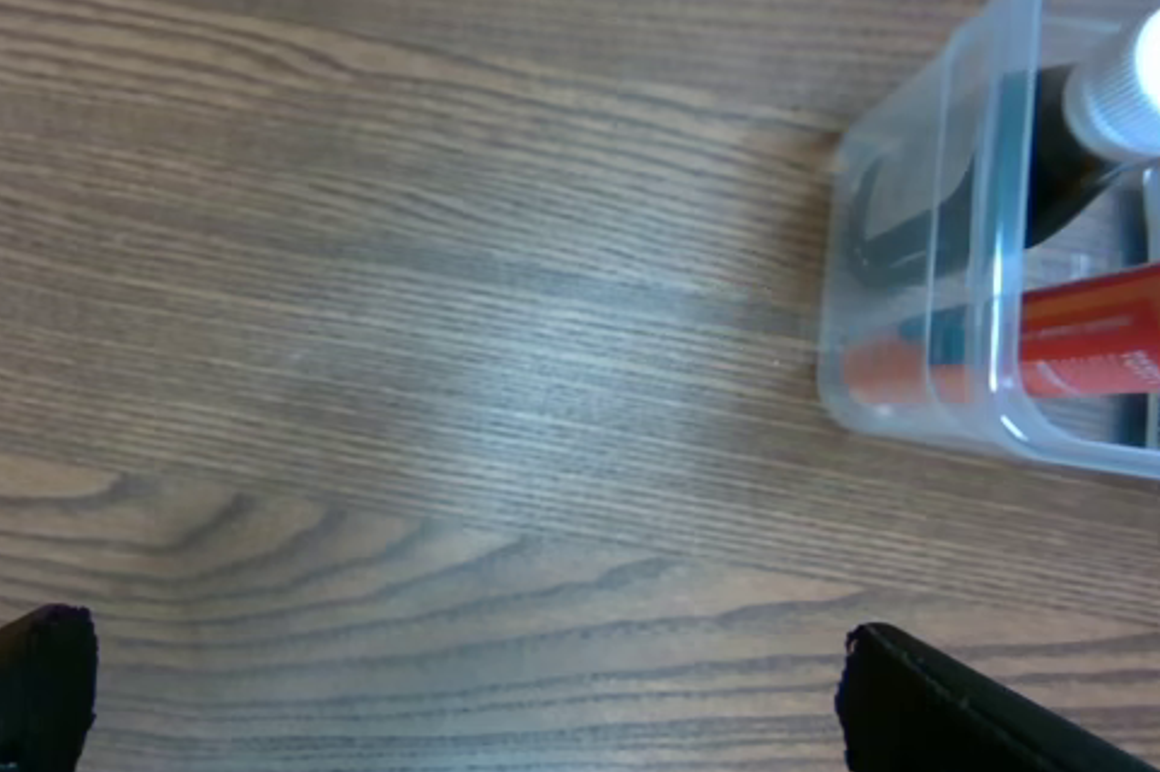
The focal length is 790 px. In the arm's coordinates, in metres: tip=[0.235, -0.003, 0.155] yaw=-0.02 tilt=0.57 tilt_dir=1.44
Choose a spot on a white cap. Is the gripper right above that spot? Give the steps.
White cap: at (1151, 88)
Spot straight below the gripper: (427, 531)
Offset right in the image ≈ 0.146 m
Offset up in the image ≈ 0.102 m
Image right, in the arm's axes = (cos(yaw), sin(yaw)) = (cos(-0.02), sin(-0.02)) = (1.000, -0.020)
Image up, in the arm's axes = (-sin(yaw), cos(yaw)) = (0.020, 1.000)
Move = offset right × image right + offset up × image up = 0.146 × (1.000, -0.020) + 0.102 × (0.020, 1.000) = (0.148, 0.099) m
Target = tip + move = (0.235, -0.003) + (0.148, 0.099) = (0.383, 0.096) m
Distance to move = √(0.148² + 0.099²) = 0.178 m
Lined up (within 0.02 m)? 0.178 ≥ 0.02, so no
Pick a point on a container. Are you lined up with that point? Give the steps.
Container: at (936, 145)
Spot straight below the gripper: (427, 531)
Offset right in the image ≈ 0.133 m
Offset up in the image ≈ 0.109 m
Image right, in the arm's axes = (cos(yaw), sin(yaw)) = (cos(-0.02), sin(-0.02)) = (1.000, -0.020)
Image up, in the arm's axes = (-sin(yaw), cos(yaw)) = (0.020, 1.000)
Move = offset right × image right + offset up × image up = 0.133 × (1.000, -0.020) + 0.109 × (0.020, 1.000) = (0.135, 0.106) m
Target = tip + move = (0.235, -0.003) + (0.135, 0.106) = (0.370, 0.103) m
Distance to move = √(0.135² + 0.106²) = 0.172 m
Lined up (within 0.02 m)? 0.172 ≥ 0.02, so no
